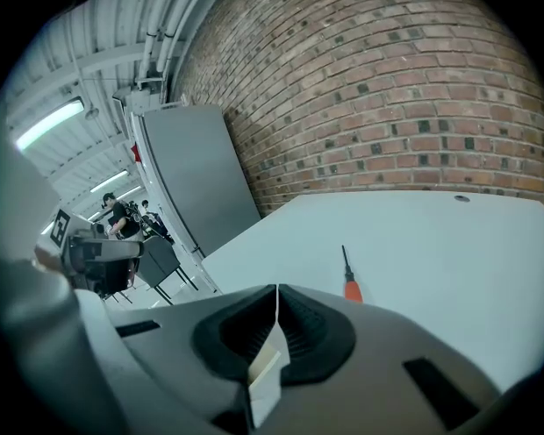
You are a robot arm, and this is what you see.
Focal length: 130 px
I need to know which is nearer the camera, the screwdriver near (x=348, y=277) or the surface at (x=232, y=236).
the screwdriver near (x=348, y=277)
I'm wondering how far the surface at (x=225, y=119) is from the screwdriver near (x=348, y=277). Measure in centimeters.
118.0 centimeters
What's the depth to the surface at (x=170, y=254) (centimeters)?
110.7 centimeters
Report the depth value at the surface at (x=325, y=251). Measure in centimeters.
28.4 centimeters
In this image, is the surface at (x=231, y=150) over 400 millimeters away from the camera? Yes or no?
yes
